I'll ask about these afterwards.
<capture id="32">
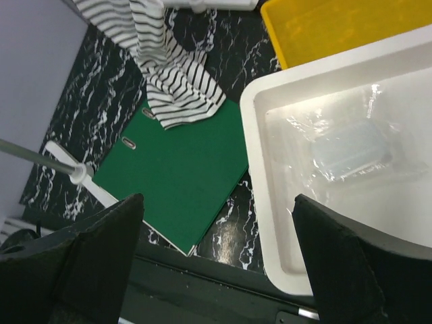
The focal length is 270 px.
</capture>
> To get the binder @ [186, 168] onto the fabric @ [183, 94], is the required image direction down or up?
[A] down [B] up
B
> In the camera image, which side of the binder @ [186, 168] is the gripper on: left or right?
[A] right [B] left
A
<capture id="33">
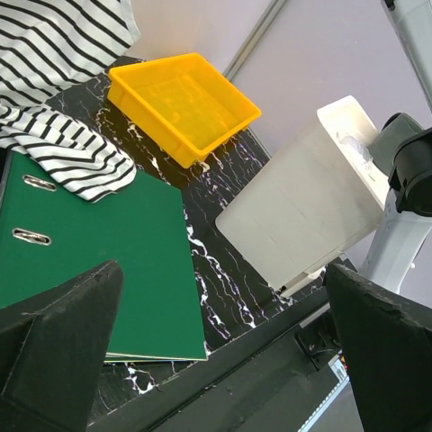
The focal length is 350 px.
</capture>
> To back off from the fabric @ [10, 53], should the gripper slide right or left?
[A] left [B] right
B
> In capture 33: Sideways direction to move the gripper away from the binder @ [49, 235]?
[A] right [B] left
A
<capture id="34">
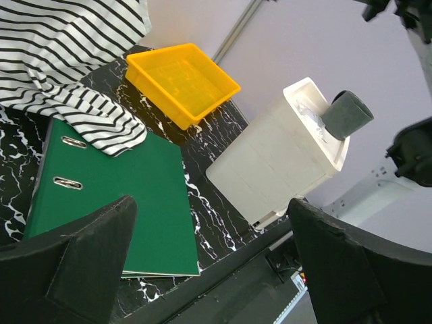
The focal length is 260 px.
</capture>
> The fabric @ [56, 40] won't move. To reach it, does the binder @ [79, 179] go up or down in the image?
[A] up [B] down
A
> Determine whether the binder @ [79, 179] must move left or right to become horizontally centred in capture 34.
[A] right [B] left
A
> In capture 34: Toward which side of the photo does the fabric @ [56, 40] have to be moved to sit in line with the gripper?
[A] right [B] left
A
